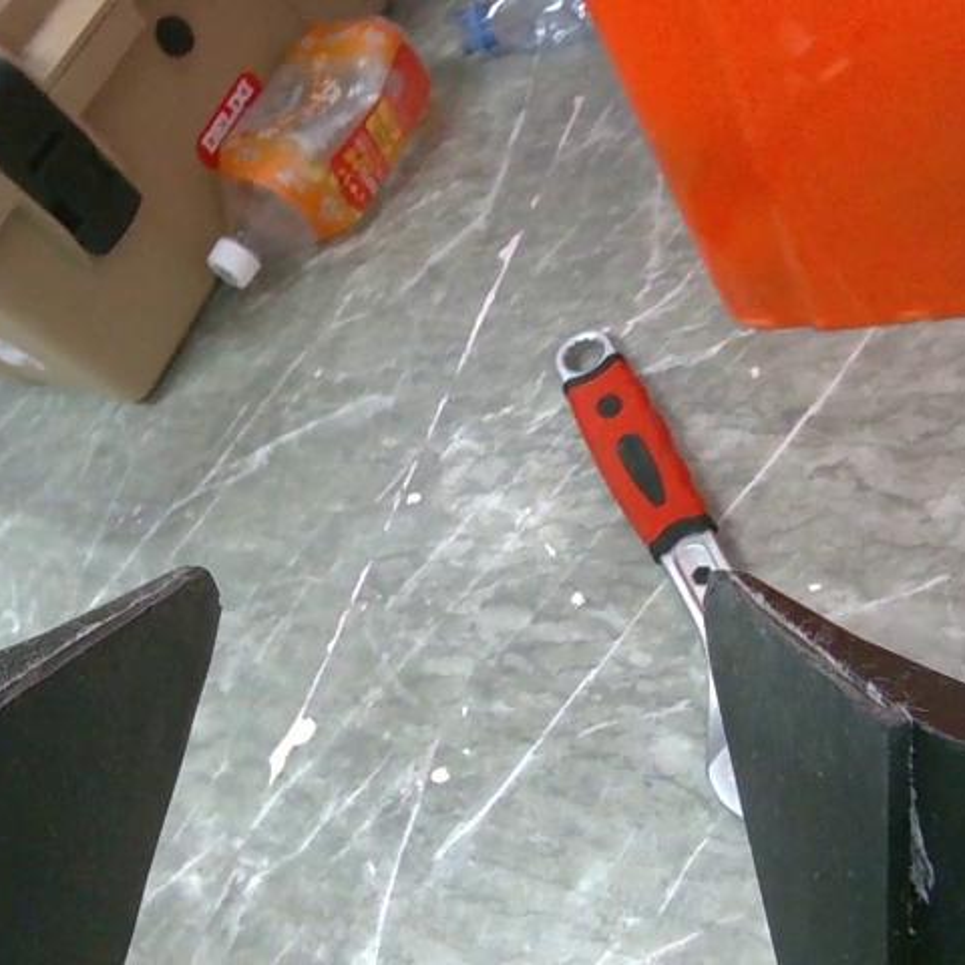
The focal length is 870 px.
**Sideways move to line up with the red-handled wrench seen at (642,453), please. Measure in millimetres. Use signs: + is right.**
70

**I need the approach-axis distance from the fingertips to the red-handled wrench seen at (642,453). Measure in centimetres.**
17.5

